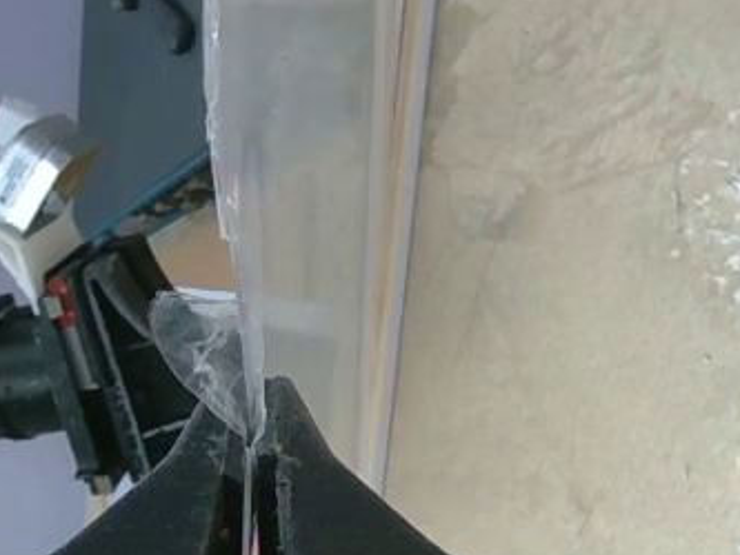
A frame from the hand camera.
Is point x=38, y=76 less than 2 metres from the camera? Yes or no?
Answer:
Yes
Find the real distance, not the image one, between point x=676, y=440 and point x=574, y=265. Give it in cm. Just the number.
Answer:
6.8
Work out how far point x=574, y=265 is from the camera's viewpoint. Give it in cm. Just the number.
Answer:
32.0
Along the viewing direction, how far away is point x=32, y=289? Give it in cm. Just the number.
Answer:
38.5
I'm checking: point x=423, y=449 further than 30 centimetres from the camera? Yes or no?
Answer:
Yes
